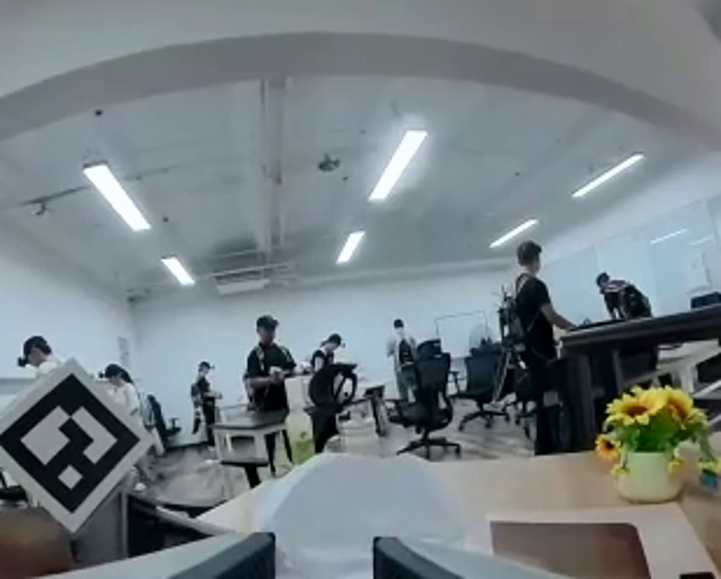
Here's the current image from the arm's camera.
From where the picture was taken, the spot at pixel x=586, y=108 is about 3.85 m away.
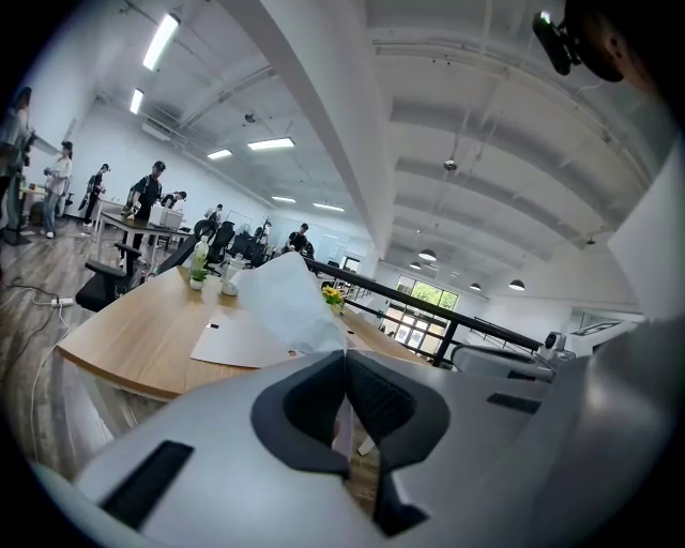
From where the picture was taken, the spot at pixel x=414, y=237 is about 5.98 m away.
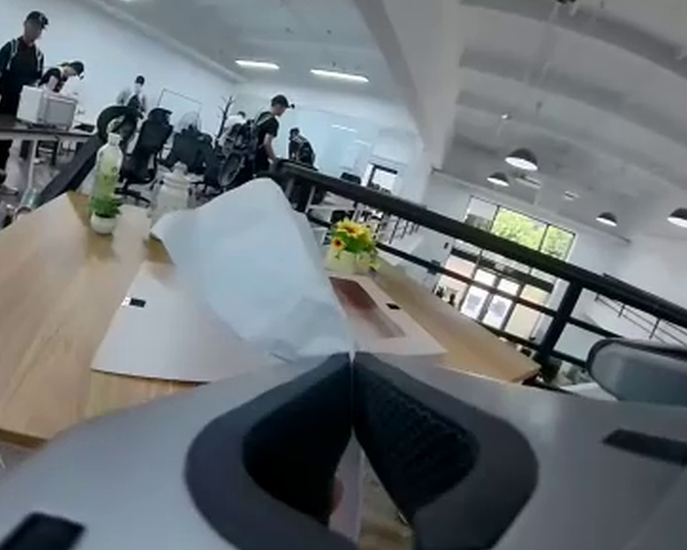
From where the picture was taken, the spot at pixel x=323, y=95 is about 5.30 m away.
